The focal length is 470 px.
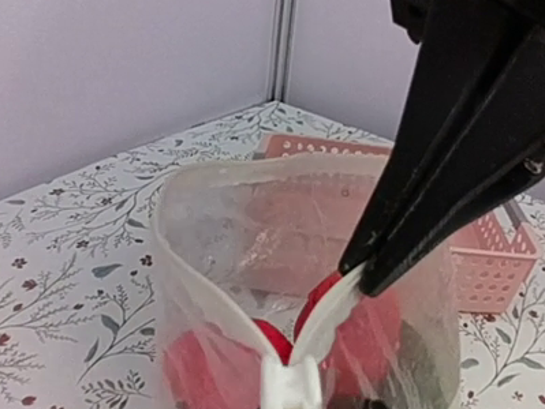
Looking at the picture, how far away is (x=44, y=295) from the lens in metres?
0.413

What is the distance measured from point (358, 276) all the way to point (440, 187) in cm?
3.0

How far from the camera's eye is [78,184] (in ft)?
1.933

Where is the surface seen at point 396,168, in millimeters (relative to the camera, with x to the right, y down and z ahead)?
(30, -9, 110)

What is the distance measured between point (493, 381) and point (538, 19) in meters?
0.358

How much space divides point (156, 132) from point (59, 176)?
18.8 centimetres

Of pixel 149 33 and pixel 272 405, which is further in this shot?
pixel 149 33

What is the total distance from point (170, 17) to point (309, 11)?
1.037 feet

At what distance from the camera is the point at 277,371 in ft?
0.293

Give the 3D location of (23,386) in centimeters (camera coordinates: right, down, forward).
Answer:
(-20.2, 14.6, 32.2)

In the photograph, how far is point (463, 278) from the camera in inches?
15.75

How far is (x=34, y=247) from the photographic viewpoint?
0.470 metres

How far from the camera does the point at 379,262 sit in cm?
11.2

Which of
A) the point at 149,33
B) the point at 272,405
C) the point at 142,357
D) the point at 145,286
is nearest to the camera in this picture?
the point at 272,405

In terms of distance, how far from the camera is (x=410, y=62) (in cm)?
77.4

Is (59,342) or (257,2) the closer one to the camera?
(59,342)

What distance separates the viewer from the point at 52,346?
1.188 feet

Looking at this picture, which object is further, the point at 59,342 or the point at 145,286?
the point at 145,286

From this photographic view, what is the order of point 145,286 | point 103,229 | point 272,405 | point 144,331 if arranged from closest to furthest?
1. point 272,405
2. point 144,331
3. point 145,286
4. point 103,229

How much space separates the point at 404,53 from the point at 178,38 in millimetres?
394

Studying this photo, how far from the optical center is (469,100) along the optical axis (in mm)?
102

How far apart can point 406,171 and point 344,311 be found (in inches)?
1.47

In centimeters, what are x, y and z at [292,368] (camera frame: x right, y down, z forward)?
(0.4, 3.4, 9.2)
